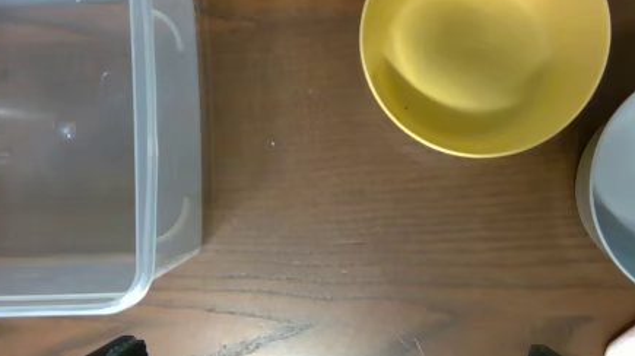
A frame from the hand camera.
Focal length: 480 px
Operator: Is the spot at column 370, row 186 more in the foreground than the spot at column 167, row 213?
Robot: nope
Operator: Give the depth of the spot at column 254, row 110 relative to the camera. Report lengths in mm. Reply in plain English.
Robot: Estimated at 287 mm.
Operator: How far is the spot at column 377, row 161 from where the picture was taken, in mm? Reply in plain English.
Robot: Approximately 278 mm.
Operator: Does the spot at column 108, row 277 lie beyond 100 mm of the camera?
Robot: yep
